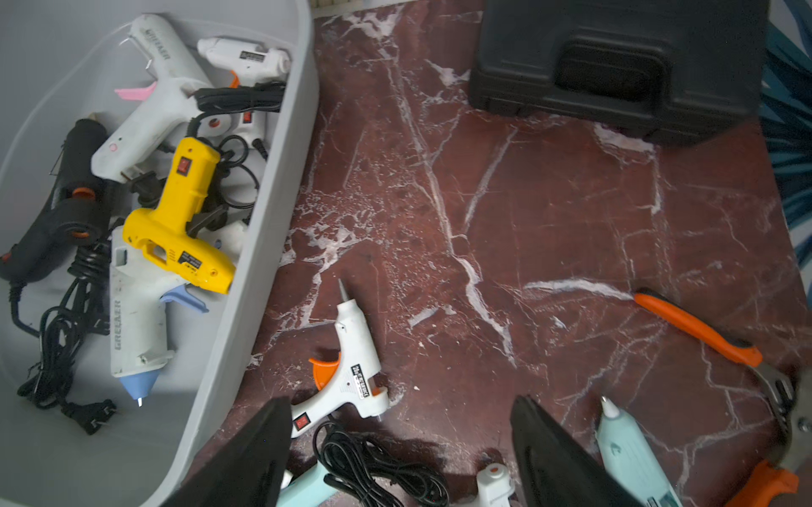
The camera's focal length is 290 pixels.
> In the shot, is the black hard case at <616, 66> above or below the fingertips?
above
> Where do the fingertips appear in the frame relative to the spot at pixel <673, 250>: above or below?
below
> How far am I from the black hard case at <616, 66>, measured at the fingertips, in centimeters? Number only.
32.2
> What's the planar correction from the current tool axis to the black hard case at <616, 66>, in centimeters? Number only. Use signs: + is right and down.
[19.1, -11.1]
